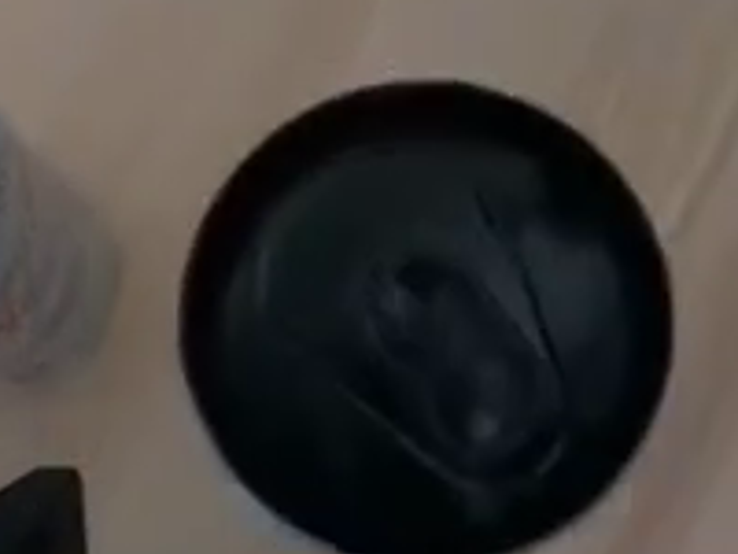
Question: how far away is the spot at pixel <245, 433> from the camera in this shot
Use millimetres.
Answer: 130

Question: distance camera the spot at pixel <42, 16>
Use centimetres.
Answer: 30.2

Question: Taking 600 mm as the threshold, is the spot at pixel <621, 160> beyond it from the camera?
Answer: No

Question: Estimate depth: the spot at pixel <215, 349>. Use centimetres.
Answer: 13.2

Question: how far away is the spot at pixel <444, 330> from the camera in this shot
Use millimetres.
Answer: 132

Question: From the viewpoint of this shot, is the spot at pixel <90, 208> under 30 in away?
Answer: Yes

